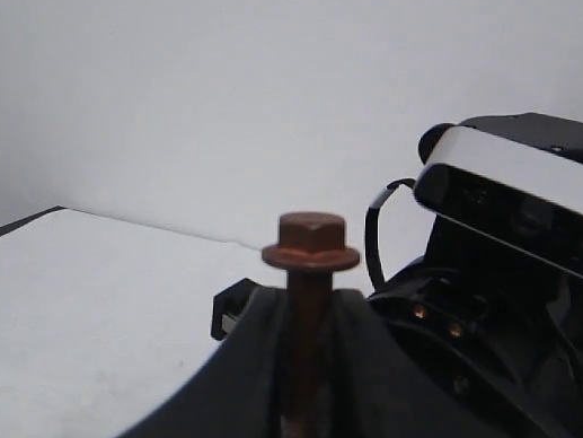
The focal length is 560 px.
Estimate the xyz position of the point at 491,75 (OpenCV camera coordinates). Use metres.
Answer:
(0.231, -0.166, 0.633)

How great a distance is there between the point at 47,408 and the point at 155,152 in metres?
0.429

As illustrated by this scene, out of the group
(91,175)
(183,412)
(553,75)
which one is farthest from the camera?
(91,175)

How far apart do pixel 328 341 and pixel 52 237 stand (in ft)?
2.512

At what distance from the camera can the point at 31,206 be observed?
0.921 m

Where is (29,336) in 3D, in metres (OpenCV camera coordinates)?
(-0.254, 0.114, 0.559)

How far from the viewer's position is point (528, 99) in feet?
2.071

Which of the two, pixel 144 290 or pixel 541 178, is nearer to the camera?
pixel 541 178

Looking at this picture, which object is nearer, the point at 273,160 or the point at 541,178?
the point at 541,178

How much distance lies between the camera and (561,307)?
0.212 metres

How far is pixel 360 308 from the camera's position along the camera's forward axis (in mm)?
106

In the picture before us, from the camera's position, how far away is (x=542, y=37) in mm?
603

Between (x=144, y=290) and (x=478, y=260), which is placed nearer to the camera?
(x=478, y=260)

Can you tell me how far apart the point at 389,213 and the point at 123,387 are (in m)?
0.394

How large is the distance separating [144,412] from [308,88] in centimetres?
42.6

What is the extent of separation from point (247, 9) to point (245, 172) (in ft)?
0.719

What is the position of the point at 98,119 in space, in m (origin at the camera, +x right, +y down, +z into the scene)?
(-0.285, -0.148, 0.824)

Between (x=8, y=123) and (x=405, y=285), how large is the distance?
838 mm

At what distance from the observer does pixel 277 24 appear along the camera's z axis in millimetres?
688

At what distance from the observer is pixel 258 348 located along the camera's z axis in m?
0.091

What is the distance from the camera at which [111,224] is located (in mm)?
870

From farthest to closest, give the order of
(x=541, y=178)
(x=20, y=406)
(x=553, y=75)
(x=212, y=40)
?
1. (x=212, y=40)
2. (x=553, y=75)
3. (x=20, y=406)
4. (x=541, y=178)

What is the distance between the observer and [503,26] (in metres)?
0.610
